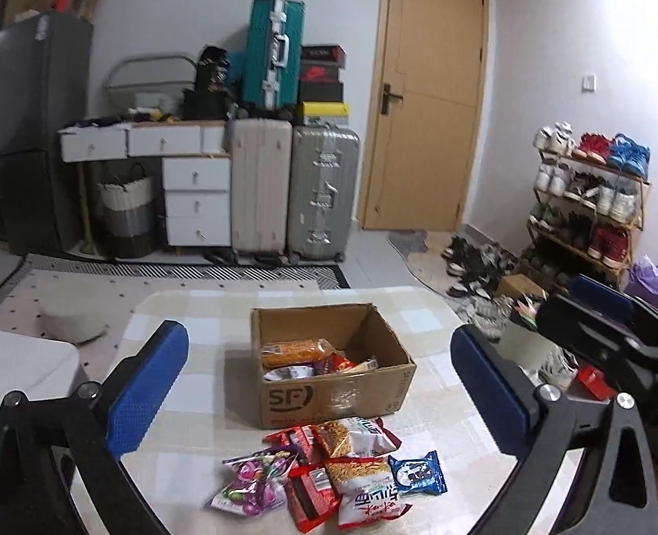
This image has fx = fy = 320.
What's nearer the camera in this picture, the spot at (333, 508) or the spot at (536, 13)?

spot at (333, 508)

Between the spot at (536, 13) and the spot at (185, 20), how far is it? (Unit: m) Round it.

2.6

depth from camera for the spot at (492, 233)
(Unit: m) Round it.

2.4

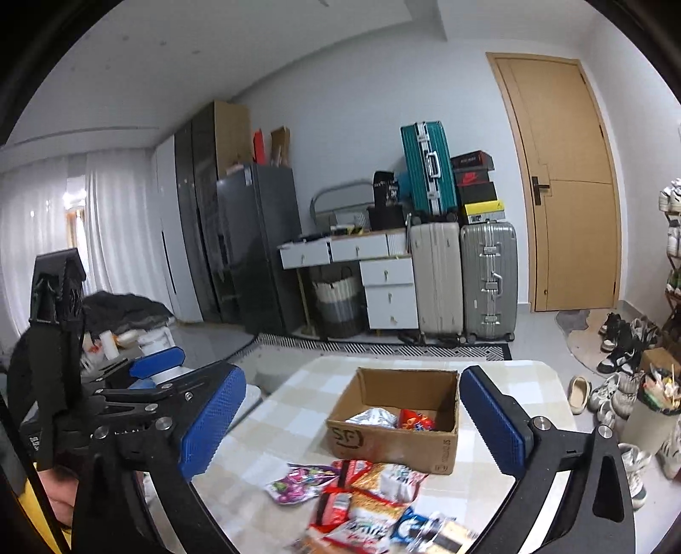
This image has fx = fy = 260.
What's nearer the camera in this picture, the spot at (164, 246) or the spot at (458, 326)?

spot at (458, 326)

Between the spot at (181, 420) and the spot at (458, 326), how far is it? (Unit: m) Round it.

1.8

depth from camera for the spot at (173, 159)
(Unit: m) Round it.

2.4

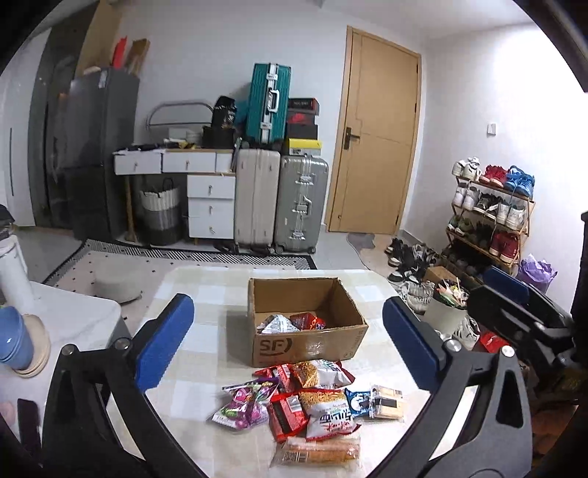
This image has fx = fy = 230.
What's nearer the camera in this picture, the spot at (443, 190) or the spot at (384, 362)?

spot at (384, 362)

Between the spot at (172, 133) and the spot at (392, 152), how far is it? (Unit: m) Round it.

2.3

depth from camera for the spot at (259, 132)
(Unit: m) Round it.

1.6

